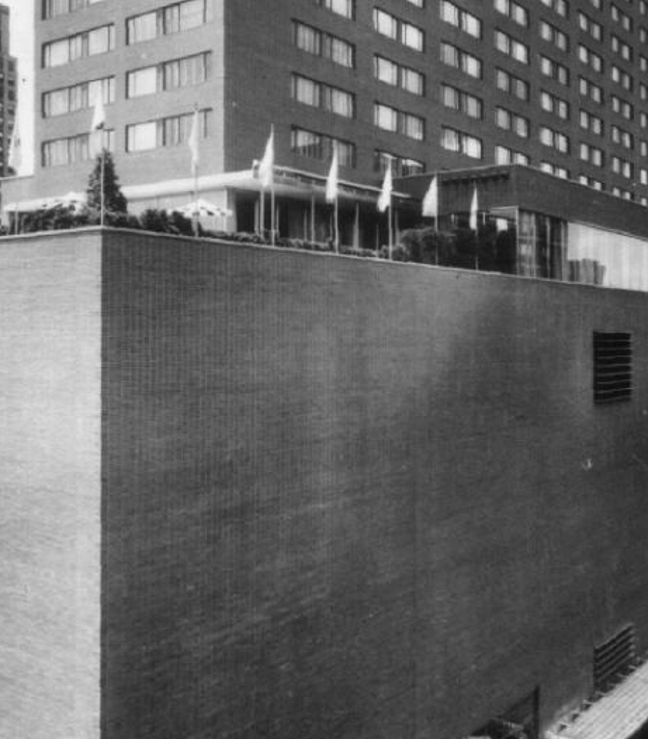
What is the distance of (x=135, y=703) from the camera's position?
20863mm

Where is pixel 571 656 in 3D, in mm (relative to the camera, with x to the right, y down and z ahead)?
(10371, 12191, 43028)

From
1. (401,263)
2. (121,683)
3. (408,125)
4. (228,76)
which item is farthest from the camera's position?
(408,125)

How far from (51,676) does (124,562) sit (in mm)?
3108

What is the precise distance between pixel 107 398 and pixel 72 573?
3.86m

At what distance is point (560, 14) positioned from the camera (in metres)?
79.0

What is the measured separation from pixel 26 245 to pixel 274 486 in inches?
342

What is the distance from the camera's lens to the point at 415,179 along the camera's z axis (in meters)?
52.8

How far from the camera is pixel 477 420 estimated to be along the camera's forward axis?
1389 inches

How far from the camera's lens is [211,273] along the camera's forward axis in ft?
76.0

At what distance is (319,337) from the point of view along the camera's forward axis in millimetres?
27032

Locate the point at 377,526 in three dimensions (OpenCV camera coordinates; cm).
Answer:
(150, 464, 2955)

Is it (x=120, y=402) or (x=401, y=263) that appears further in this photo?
(x=401, y=263)

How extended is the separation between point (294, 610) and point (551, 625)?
61.5 feet

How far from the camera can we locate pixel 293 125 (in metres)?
48.9

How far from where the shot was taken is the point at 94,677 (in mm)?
20131

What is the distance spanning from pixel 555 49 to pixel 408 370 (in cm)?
5545

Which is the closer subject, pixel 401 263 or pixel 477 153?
pixel 401 263

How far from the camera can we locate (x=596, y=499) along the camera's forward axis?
148ft

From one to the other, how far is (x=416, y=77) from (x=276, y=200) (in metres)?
17.6

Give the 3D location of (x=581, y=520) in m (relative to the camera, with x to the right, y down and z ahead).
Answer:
(10.94, 6.47, 43.53)

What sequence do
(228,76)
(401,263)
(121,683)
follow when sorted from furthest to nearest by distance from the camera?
(228,76), (401,263), (121,683)
